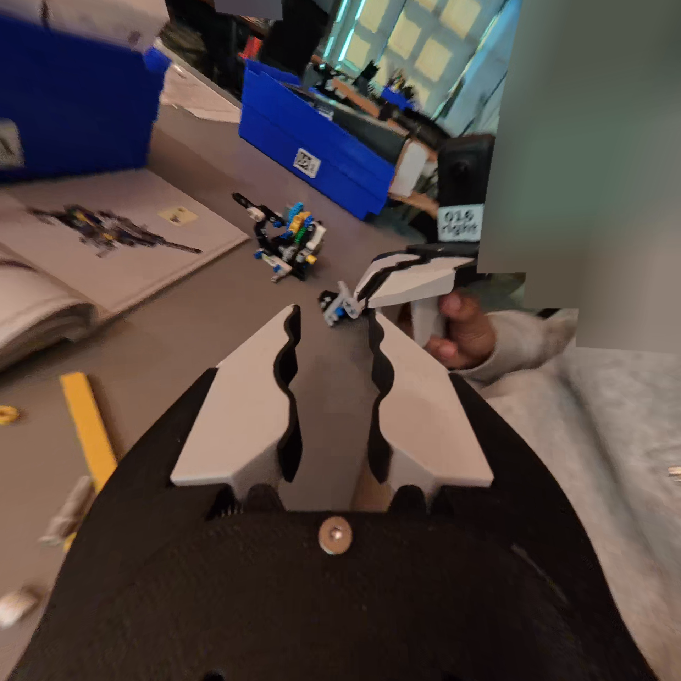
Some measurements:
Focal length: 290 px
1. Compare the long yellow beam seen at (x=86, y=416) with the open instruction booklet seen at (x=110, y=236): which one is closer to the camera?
the long yellow beam
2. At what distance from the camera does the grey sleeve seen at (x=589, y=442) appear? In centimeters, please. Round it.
20 cm
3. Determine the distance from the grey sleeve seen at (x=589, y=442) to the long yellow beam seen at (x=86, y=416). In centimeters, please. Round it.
30 cm
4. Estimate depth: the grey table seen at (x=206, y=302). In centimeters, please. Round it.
23 cm
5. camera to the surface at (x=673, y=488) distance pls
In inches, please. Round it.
6 in
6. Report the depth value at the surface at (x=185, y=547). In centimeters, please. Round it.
5 cm
